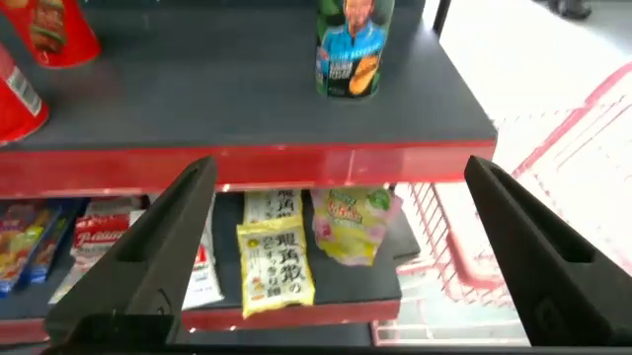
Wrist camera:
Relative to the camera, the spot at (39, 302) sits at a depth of 23.8 inches.
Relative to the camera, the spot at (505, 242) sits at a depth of 3.8 inches.
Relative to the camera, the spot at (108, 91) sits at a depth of 12.9 inches.
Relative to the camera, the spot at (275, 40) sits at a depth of 15.9 inches.
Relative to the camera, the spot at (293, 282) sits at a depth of 23.5 inches.
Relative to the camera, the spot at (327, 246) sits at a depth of 24.3 inches.
